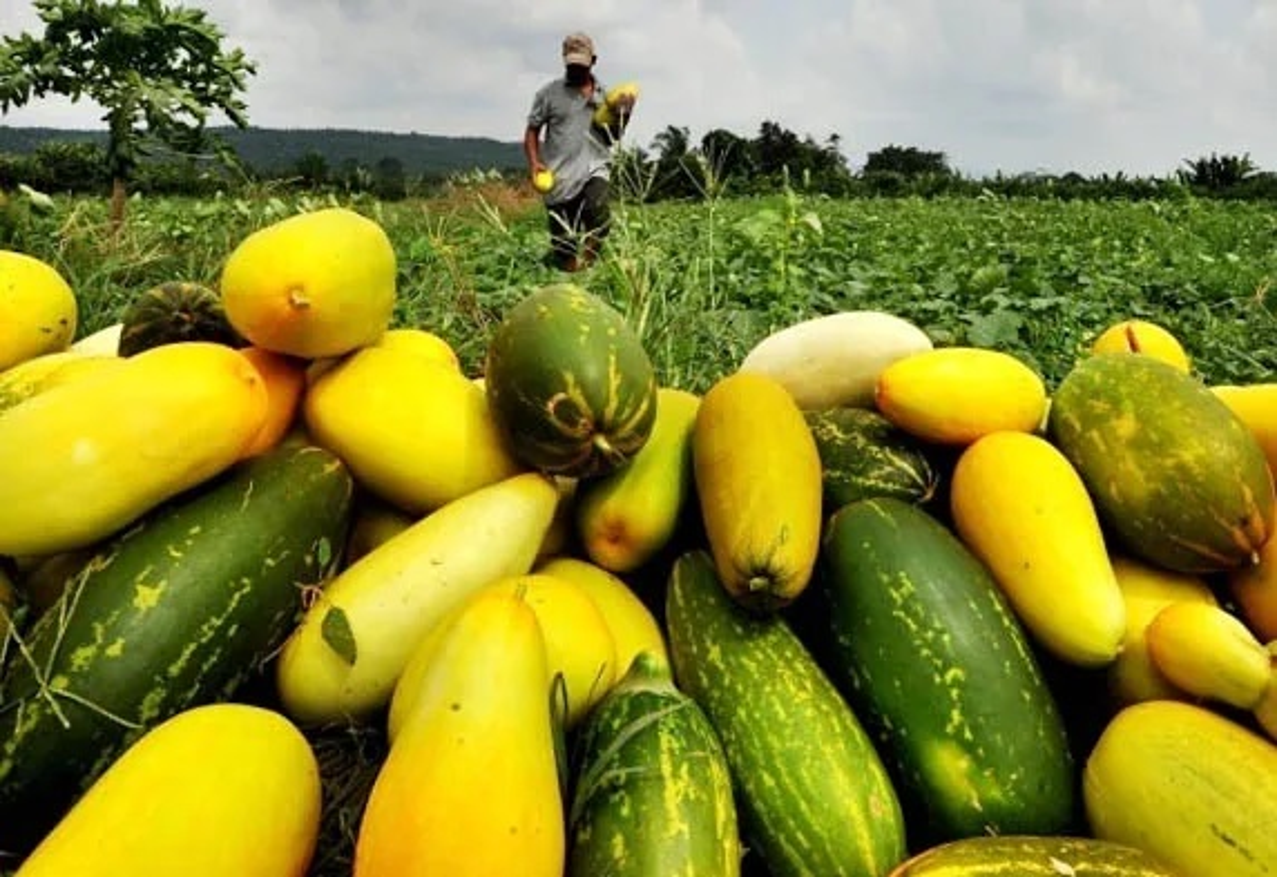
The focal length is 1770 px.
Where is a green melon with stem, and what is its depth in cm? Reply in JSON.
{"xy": [570, 382], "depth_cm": 151.5}
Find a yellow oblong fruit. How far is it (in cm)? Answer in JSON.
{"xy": [407, 599], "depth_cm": 144.2}
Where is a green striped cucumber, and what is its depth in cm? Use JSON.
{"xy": [941, 677], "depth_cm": 142.3}
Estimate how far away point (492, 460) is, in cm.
157.9
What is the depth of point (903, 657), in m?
1.441
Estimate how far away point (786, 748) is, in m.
1.395
